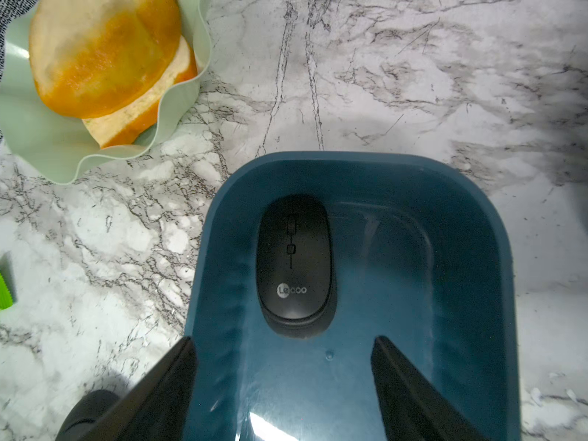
Depth estimate for the surface at (448, 340), please. Report lengths in centimeters.
Answer: 16.7
Okay, the surface at (69, 161) versus the surface at (440, 192): which one's closer to the camera?
Answer: surface at (440, 192)
Distance of the surface at (326, 353) from camera < 10 cm? Write 1 for yes and 0 for no.
Answer: 0
Tell me the distance from the viewpoint to the surface at (444, 113). Report lengths in centimeters.
Answer: 20.8
